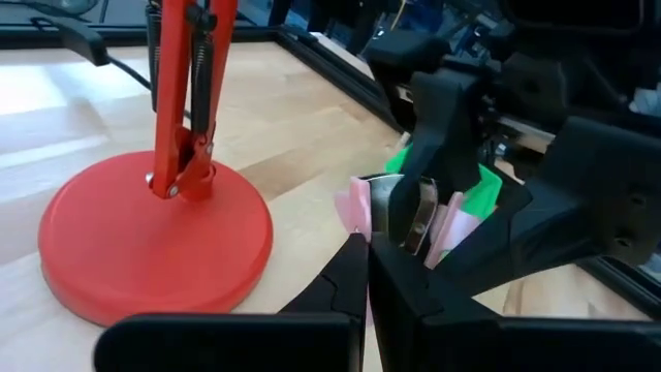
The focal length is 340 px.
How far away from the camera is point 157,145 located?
0.607 ft

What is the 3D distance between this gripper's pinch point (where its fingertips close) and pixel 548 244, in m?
0.063

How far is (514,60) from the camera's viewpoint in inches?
5.39

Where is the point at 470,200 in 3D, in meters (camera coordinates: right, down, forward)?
(0.172, 0.015, 0.419)

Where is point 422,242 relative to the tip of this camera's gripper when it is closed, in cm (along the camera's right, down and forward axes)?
(2.7, 0.3, 3.0)

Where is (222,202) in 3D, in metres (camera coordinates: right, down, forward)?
(-0.087, 0.010, 0.262)

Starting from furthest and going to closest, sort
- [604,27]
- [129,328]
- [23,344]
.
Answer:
1. [23,344]
2. [604,27]
3. [129,328]

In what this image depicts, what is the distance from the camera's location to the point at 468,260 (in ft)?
0.387

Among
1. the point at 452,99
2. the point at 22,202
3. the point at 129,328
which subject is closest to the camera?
the point at 129,328

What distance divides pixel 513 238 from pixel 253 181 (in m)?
0.267

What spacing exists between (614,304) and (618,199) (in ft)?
1.532

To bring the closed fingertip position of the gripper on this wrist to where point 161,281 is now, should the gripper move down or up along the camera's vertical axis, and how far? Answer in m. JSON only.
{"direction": "down", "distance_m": 0.037}

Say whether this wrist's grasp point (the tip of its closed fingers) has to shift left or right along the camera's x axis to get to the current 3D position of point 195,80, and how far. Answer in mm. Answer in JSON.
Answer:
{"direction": "left", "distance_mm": 77}

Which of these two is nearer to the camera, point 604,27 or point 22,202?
point 604,27

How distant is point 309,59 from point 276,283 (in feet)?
1.535

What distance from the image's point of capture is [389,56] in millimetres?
170

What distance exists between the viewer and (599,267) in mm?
467

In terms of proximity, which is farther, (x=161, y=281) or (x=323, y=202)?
(x=323, y=202)

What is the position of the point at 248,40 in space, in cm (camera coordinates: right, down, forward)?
(-14.9, -26.0, 58.3)

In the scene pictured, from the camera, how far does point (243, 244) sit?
0.245 m

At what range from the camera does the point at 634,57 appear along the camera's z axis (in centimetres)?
11.1

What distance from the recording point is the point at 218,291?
215 mm

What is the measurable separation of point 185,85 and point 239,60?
0.393 metres

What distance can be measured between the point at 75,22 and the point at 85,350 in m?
0.297

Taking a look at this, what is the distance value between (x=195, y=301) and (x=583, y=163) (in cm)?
20.7

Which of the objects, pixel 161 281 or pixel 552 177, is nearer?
pixel 552 177

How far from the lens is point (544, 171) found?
0.391 feet
